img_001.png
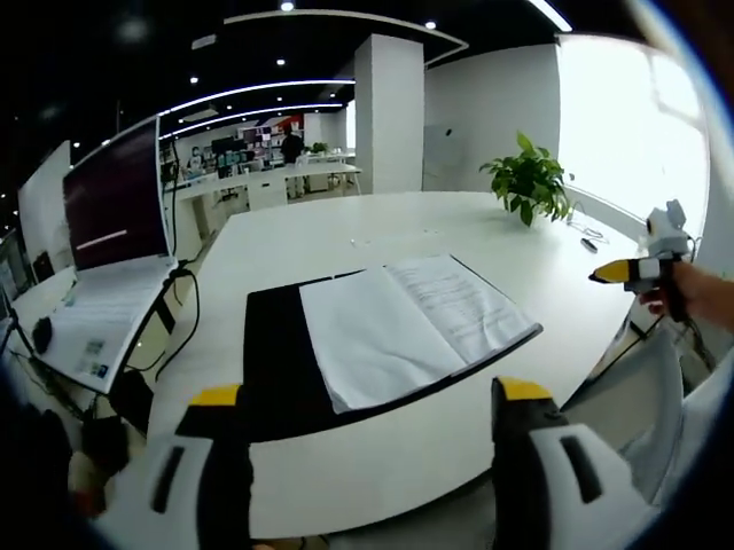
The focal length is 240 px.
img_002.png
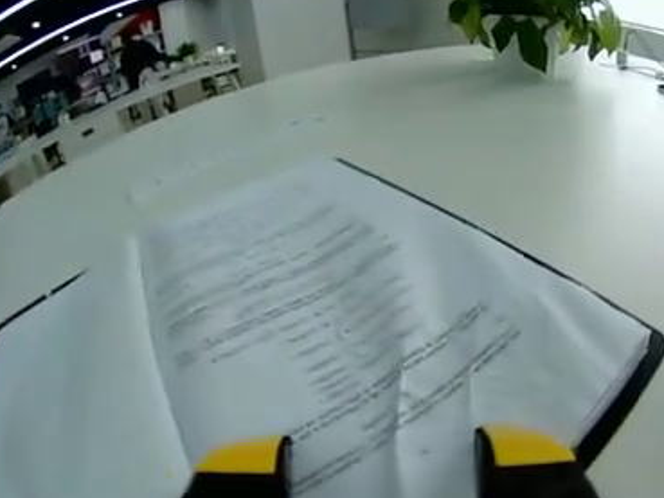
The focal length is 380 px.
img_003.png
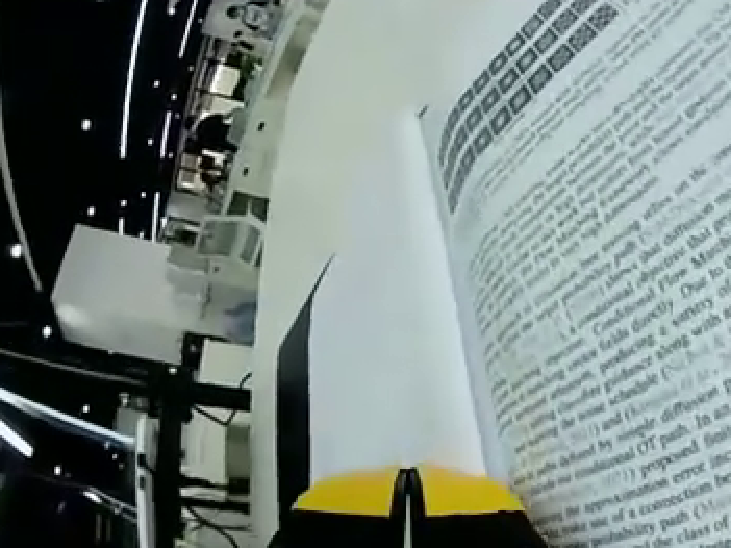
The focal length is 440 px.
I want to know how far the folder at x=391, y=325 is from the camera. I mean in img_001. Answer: It's roughly 375 millimetres from the lens.
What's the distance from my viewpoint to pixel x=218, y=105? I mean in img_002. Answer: About 803 millimetres from the camera.
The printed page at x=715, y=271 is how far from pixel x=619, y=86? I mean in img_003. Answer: Close to 51 millimetres.
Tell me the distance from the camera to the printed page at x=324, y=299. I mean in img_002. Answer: Depth: 181 millimetres.
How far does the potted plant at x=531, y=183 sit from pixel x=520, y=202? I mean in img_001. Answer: About 93 millimetres.
